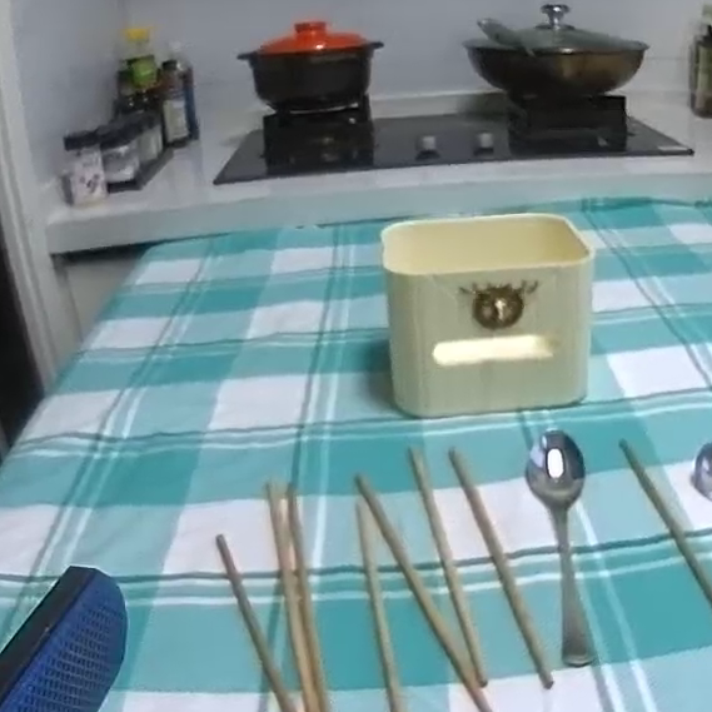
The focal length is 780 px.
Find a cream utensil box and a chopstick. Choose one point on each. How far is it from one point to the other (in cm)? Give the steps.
Cream utensil box: at (488, 299), depth ≈ 57.3 cm
Chopstick: at (648, 486), depth ≈ 52.2 cm
Gap in the image plane ≈ 17.2 cm
Depth gap = 57.3 − 52.2 = 5.1 cm
Straight-line distance = √(gap in the image plane² + depth gap²) = √(17.2² + 5.1²) = 17.9 cm
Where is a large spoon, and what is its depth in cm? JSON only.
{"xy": [551, 463], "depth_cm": 52.3}
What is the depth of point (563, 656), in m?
0.39
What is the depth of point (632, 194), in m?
1.08
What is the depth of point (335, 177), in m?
1.10
